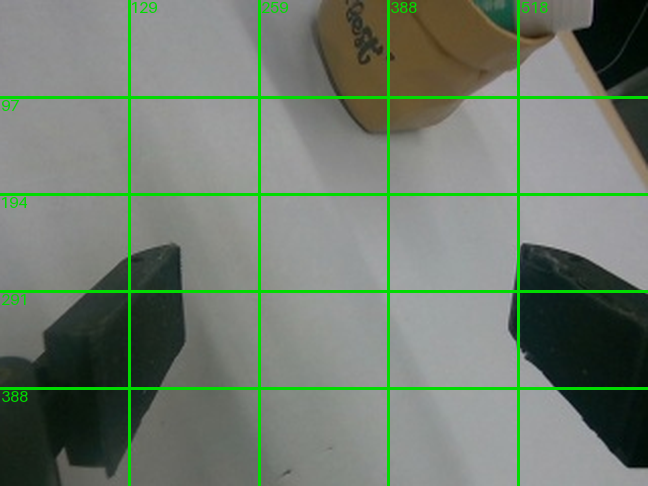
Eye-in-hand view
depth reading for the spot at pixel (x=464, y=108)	27.1 cm.
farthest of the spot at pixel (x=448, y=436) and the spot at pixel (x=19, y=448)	The spot at pixel (x=448, y=436).
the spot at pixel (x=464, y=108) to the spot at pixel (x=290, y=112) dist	12.8 cm.
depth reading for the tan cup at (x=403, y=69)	18.3 cm.
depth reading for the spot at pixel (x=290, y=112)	19.6 cm.
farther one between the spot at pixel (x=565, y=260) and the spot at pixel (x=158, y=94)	The spot at pixel (x=158, y=94).
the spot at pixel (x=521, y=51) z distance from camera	16.9 cm.
